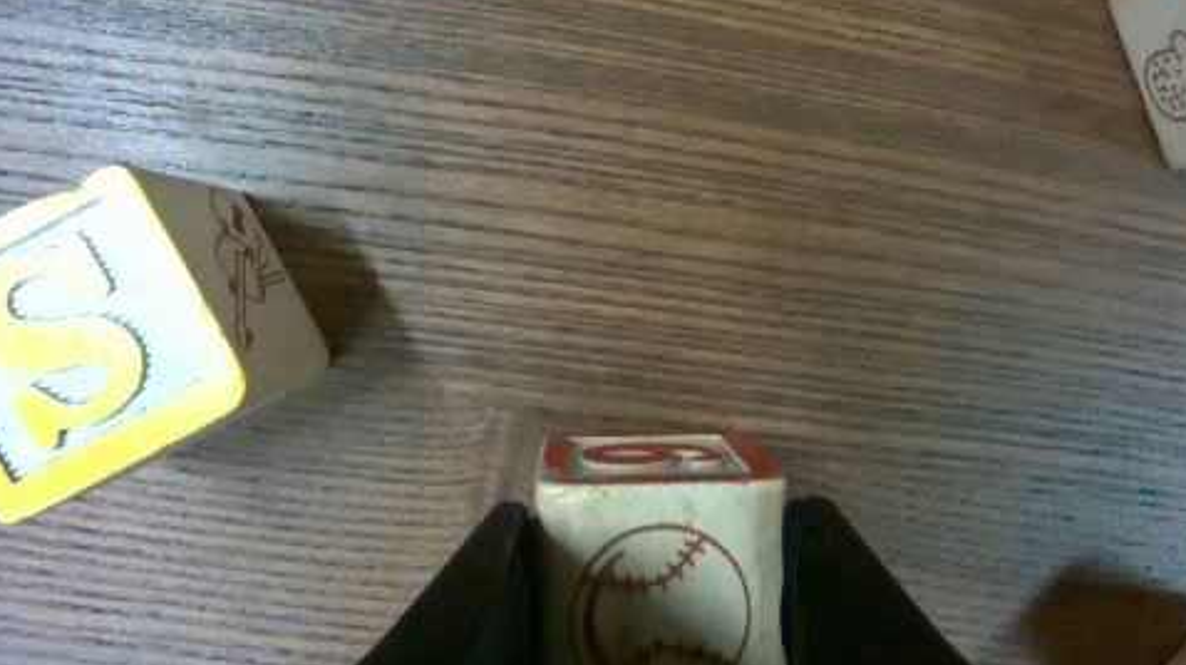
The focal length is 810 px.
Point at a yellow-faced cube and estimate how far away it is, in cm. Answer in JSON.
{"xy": [102, 323], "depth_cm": 8.7}
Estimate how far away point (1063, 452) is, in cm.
12.9
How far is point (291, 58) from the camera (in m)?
0.118
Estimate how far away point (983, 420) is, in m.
0.128
